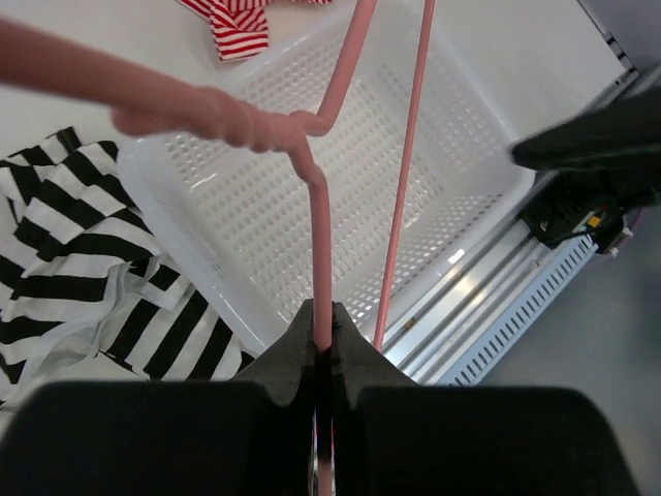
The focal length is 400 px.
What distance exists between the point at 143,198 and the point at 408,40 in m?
0.323

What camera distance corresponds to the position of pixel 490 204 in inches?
16.74

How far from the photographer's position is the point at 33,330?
0.336m

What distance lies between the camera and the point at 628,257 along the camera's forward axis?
584mm

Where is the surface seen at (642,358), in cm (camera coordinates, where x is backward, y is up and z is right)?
(-56.6, -15.1, 44.2)

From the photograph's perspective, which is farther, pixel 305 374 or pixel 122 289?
pixel 122 289

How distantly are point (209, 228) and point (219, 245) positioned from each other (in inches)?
0.83

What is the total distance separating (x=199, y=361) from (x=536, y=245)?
448 millimetres

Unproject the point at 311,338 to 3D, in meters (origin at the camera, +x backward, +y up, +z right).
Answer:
(-0.099, -0.021, -0.005)

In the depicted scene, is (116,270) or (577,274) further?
(577,274)

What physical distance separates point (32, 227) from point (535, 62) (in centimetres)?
65.9

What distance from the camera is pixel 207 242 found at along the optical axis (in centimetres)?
41.0

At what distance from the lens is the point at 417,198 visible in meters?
0.504

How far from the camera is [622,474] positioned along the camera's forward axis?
0.096 feet

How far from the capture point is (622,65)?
2.121 ft

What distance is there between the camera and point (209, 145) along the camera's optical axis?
0.400m

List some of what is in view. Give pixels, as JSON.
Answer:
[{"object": "thin hanger", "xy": [321, 253]}]

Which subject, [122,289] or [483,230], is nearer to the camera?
[122,289]
